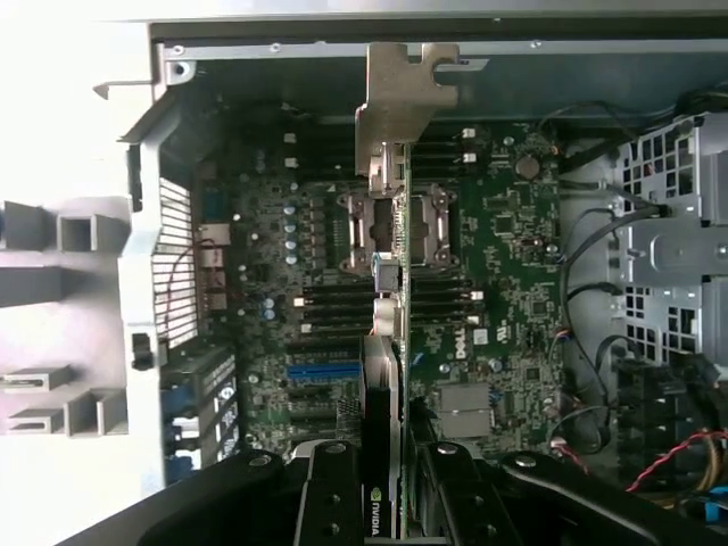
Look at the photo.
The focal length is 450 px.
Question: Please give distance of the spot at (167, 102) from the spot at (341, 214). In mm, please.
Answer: 173

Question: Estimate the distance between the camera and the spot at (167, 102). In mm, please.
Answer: 237

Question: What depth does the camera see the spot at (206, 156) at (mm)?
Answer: 327

